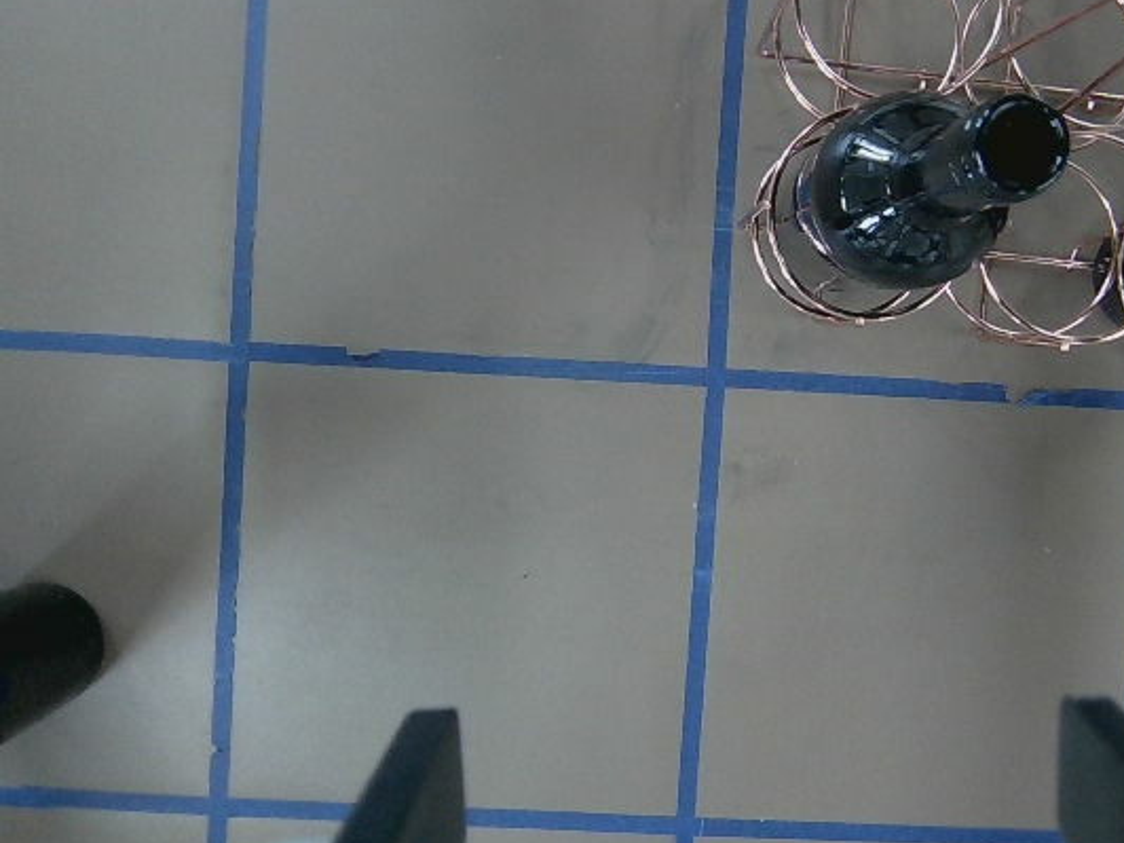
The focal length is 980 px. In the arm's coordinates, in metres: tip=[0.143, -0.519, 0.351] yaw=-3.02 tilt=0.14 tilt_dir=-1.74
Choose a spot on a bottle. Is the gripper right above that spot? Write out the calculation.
Bottle: at (913, 182)
Spot straight below the gripper: (680, 488)
Offset right in the picture ≈ 0.070 m
Offset up in the picture ≈ 0.117 m
Picture right, in the arm's axes = (cos(yaw), sin(yaw)) = (cos(-3.02), sin(-3.02)) = (-0.993, -0.121)
Picture up, in the arm's axes = (-sin(yaw), cos(yaw)) = (0.121, -0.993)
Move = offset right × picture right + offset up × picture up = 0.070 × (-0.993, -0.121) + 0.117 × (0.121, -0.993) = (-0.055, -0.125) m
New position = tip + move = (0.143, -0.519) + (-0.055, -0.125) = (0.088, -0.644) m
Distance to move = √((-0.055)² + (-0.125)²) = 0.137 m
Lined up (within 0.02 m)? 0.137 ≥ 0.02, so no
